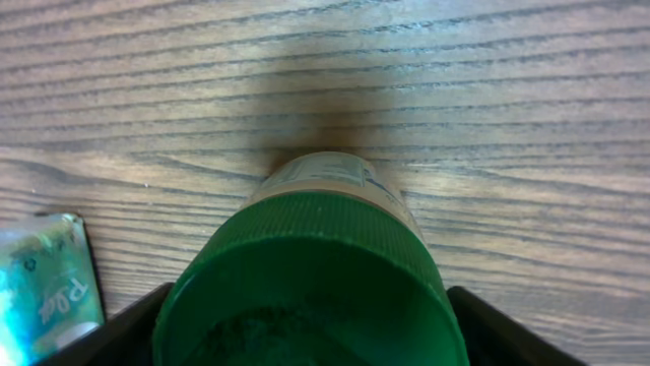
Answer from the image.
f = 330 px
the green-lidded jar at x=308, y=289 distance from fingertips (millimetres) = 39
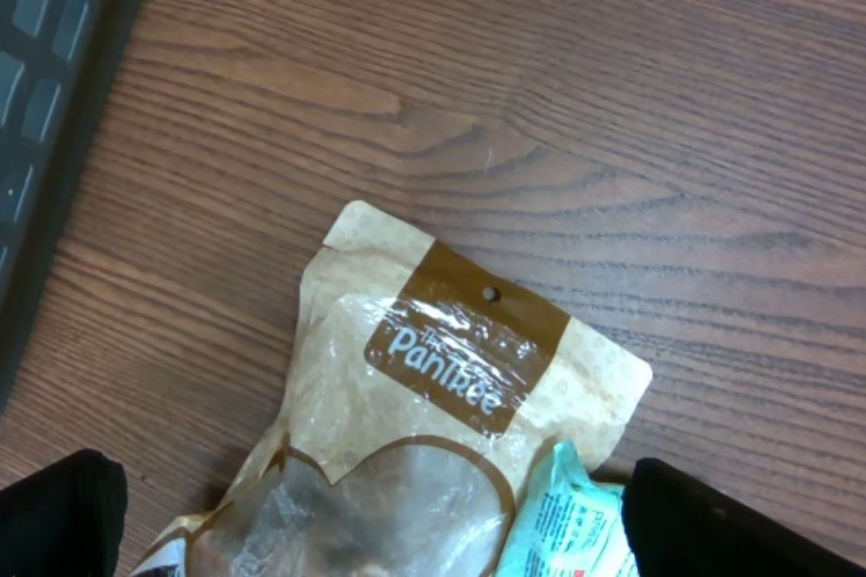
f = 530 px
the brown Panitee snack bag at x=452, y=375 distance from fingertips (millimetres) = 134
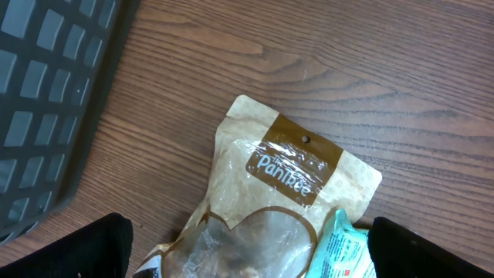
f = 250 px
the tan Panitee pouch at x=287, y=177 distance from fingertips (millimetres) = 132
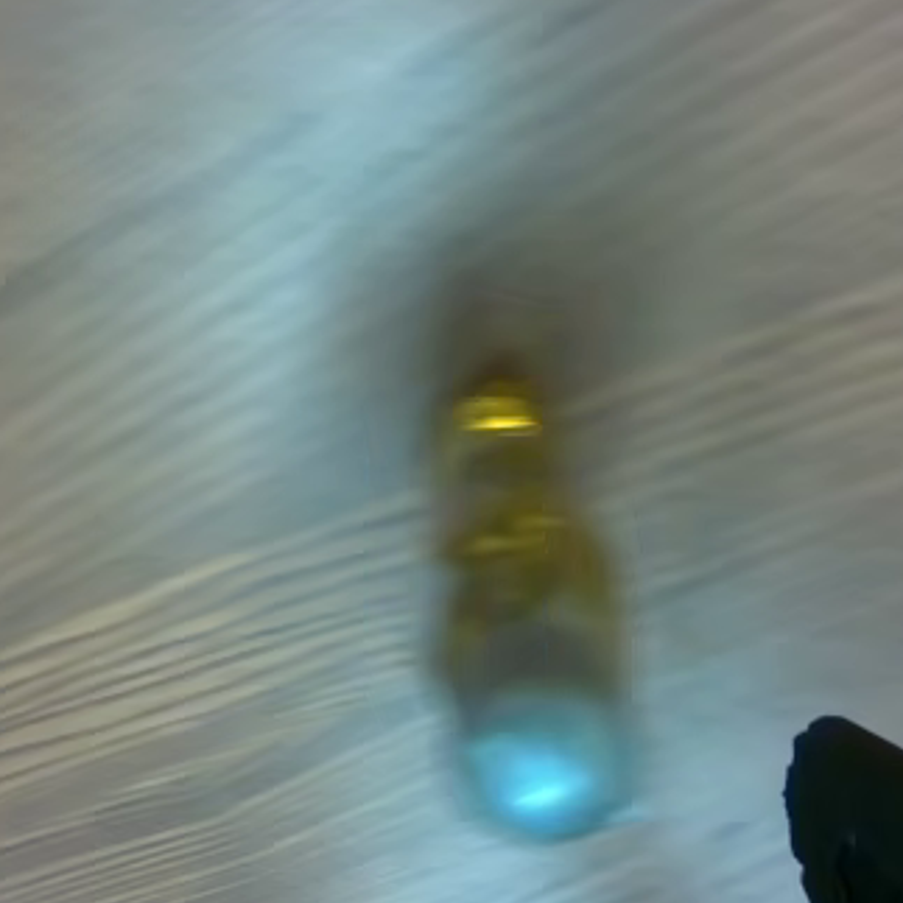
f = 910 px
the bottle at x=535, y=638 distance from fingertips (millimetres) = 139
